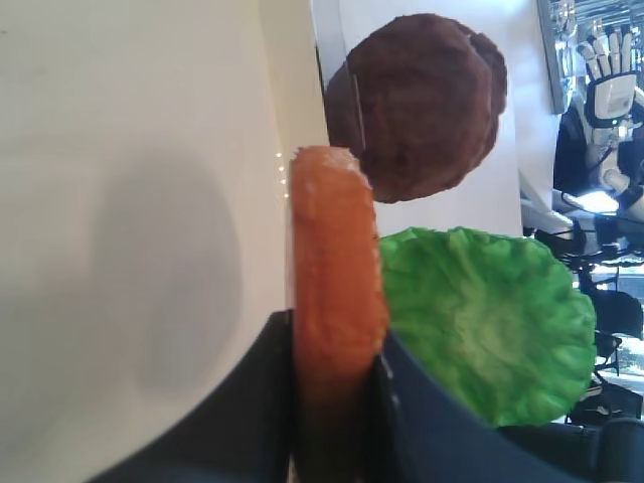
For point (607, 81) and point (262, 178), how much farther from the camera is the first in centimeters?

49.9 cm.

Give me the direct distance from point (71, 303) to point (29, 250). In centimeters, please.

2.1 cm.

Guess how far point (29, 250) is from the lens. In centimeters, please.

14.9 cm.

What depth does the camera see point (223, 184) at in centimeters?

21.0 cm.

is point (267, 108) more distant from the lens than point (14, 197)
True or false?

True.

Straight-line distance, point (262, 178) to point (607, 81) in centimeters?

69.2 cm.

